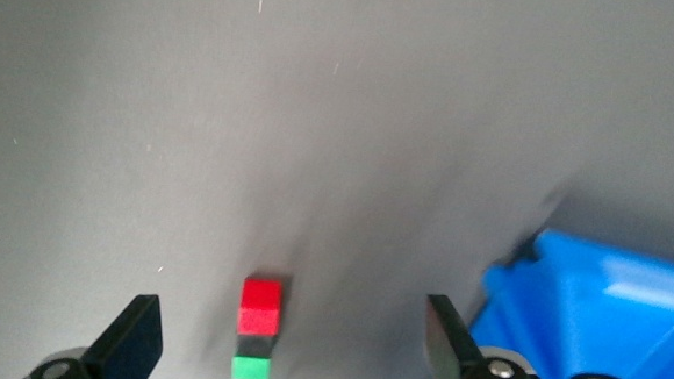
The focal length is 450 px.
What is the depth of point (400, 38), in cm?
32.9
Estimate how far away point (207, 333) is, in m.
0.471
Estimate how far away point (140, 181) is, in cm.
38.4
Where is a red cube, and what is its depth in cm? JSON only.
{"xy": [259, 308], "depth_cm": 41.3}
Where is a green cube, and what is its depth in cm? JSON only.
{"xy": [249, 369], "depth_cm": 46.3}
